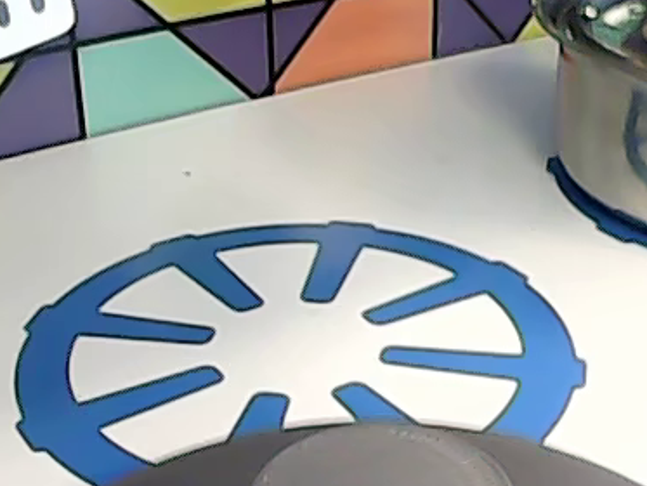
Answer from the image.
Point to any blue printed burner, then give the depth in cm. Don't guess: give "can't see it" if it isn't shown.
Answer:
(299, 330), 21.5cm
